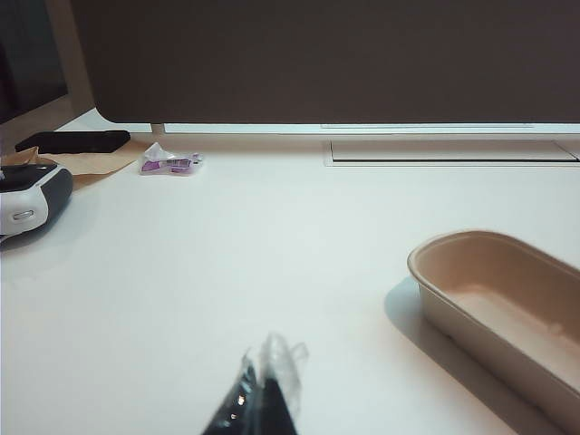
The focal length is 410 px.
* **tool tip to the lunchbox at (507, 309) (millimetres):** 303
